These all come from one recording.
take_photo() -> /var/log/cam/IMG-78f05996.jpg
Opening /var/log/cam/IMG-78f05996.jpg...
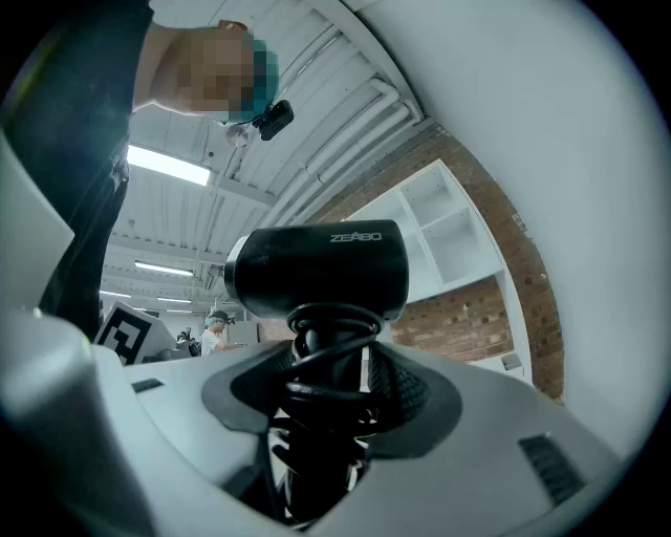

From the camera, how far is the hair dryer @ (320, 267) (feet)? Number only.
0.3
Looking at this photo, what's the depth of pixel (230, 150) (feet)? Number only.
4.0
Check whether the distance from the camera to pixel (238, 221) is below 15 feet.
yes
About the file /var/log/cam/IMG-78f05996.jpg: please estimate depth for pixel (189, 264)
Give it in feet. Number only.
8.9
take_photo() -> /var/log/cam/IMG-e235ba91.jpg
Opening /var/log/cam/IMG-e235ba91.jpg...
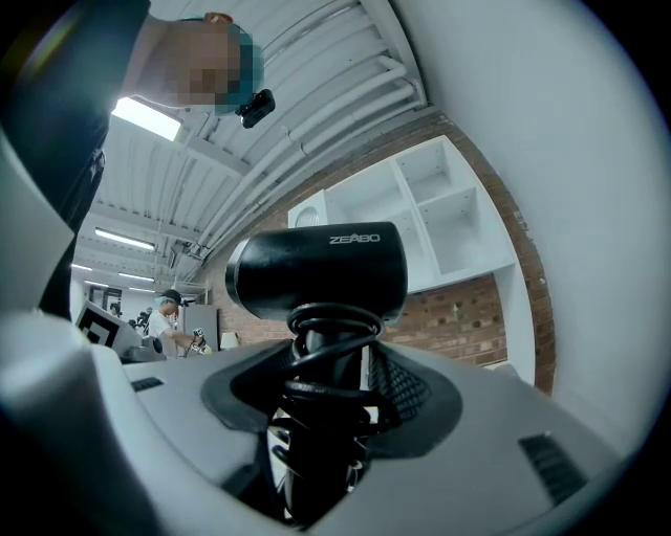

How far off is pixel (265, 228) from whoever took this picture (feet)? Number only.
5.9
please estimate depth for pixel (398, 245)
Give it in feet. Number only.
0.3
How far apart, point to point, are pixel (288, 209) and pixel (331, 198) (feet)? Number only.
2.8
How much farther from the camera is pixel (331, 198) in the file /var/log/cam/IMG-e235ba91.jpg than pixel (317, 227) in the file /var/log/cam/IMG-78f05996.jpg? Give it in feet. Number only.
2.7
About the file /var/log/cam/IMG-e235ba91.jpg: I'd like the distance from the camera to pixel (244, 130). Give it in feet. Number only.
3.8
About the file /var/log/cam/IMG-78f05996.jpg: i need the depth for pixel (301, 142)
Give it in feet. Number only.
4.5
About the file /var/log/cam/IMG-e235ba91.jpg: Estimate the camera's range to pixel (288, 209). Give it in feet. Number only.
5.3
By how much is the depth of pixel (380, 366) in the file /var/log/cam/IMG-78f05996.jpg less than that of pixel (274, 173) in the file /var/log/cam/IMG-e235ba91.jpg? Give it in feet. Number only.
4.1
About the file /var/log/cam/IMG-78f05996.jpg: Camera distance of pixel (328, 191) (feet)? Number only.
5.5
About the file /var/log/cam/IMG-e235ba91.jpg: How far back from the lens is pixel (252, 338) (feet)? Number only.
5.1
